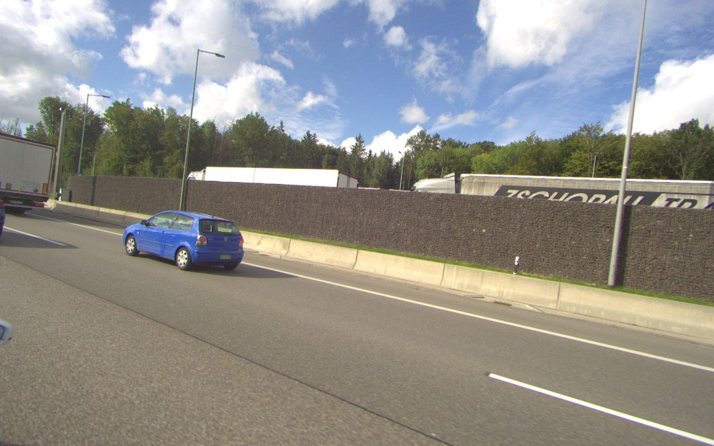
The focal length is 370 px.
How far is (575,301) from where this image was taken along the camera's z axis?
10.5 meters

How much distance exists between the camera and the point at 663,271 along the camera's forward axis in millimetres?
12481

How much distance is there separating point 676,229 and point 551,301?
18.6 ft

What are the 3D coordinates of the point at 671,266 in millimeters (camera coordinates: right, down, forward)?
(10593, 1078, 12406)

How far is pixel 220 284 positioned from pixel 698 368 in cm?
900

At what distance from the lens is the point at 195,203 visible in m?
25.9

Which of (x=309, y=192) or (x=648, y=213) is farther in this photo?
(x=309, y=192)

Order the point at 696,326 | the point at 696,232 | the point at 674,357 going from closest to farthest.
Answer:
1. the point at 674,357
2. the point at 696,326
3. the point at 696,232

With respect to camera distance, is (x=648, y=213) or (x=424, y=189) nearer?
(x=648, y=213)

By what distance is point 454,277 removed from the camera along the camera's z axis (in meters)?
12.4

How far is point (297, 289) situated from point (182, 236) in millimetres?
3286

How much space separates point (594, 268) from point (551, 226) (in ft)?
6.78

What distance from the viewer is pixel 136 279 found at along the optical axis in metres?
7.22

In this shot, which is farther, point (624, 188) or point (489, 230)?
point (489, 230)

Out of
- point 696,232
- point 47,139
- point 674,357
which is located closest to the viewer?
point 674,357

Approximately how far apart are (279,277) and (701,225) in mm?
13614

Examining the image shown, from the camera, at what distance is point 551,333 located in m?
7.55

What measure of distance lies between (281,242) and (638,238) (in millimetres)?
13810

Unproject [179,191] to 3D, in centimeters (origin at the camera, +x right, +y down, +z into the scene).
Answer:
(-1310, -293, 2691)

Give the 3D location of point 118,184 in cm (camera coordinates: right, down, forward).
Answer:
(-2069, -403, 3159)

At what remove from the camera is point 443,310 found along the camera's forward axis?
27.9 feet

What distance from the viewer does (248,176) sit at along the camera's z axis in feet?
92.5

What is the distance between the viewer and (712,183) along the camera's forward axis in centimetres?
1443
